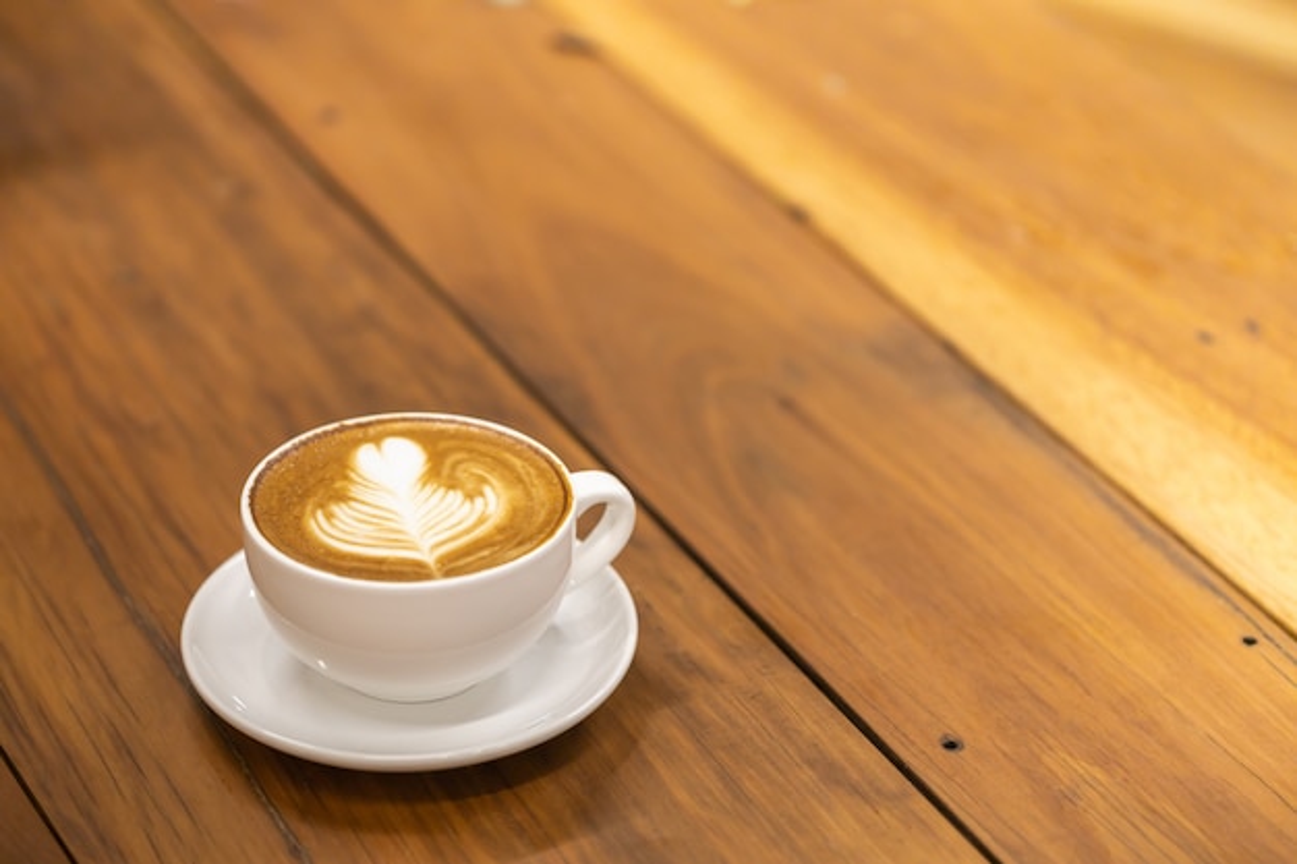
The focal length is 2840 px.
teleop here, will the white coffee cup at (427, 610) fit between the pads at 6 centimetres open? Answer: No.
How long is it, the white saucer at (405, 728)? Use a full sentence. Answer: The overall length of the white saucer at (405, 728) works out to 13.9 centimetres.
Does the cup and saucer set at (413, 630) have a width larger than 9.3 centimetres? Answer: Yes.
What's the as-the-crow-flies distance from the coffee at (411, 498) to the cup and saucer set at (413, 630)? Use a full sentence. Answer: The direct distance between the coffee at (411, 498) and the cup and saucer set at (413, 630) works out to 5.4 centimetres.
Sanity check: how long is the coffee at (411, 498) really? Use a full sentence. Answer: The overall length of the coffee at (411, 498) works out to 10.5 centimetres.
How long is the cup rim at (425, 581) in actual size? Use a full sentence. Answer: Physically, the cup rim at (425, 581) is about 10.7 centimetres in length.
